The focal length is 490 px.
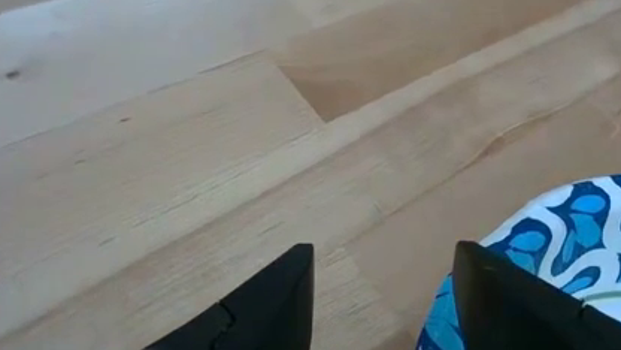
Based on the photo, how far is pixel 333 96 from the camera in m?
0.20

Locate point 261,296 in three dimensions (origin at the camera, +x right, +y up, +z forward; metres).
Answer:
(-0.008, -0.020, 0.078)

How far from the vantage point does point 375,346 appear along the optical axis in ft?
0.48

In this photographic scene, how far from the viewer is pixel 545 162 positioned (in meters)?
0.19

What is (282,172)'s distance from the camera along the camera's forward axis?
0.18m

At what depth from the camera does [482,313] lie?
0.279ft

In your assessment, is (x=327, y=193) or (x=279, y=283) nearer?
(x=279, y=283)

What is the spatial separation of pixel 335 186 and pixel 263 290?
97 mm

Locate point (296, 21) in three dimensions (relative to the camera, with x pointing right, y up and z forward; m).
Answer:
(-0.006, 0.069, 0.220)

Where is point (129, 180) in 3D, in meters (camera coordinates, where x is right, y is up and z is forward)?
(-0.061, -0.002, 0.168)

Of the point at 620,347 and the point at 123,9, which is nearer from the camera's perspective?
the point at 620,347

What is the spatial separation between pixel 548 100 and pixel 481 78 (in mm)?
32

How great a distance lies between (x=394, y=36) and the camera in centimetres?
22.2

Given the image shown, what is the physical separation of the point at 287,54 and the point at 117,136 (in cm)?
7.7

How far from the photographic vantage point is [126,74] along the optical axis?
0.19 meters

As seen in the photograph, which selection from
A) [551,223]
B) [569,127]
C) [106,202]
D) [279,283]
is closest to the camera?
[279,283]

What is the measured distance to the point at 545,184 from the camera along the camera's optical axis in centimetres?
18.5

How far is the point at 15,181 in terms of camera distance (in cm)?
16.4

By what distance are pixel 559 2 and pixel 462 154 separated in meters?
0.13

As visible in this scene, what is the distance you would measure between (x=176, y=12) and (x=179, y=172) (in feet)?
0.27

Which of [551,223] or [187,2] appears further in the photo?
[187,2]

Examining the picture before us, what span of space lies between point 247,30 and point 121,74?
55 millimetres

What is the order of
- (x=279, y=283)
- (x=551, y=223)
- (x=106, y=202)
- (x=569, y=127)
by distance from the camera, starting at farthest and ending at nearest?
1. (x=569, y=127)
2. (x=106, y=202)
3. (x=551, y=223)
4. (x=279, y=283)
